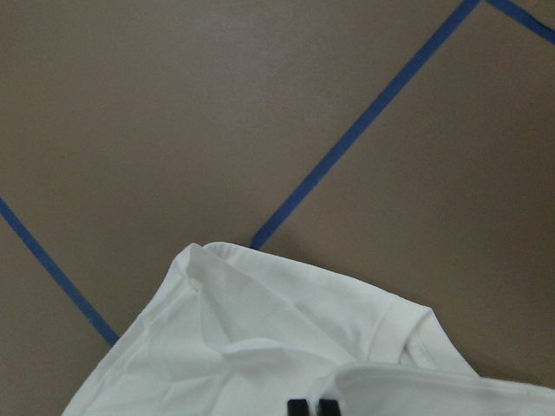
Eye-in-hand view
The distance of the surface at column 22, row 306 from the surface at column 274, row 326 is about 22.5cm.
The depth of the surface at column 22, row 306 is 34.6cm.
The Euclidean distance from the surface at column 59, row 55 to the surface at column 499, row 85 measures 38.2cm.
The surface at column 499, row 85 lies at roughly 28.7cm from the camera.
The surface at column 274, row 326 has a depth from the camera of 29.2cm.
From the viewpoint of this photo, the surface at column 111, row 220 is 33.7cm away.
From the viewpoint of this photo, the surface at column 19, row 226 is 35.9cm away.
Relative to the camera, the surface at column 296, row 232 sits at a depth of 30.2cm.
